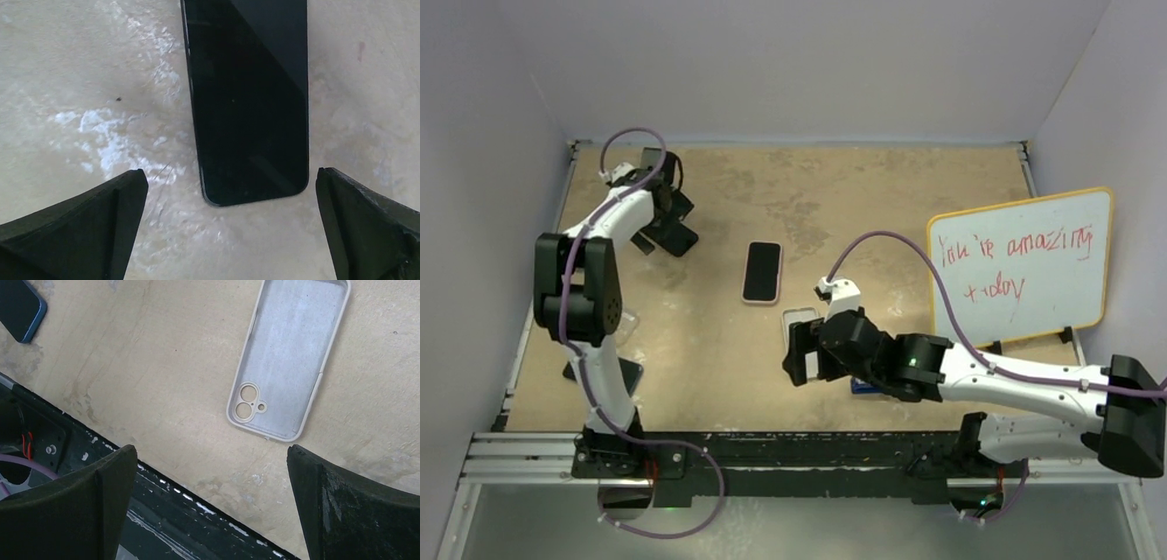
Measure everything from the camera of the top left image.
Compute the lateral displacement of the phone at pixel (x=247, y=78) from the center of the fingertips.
About 0.3 inches right.

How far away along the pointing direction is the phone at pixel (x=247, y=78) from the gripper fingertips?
Something like 2.4 inches.

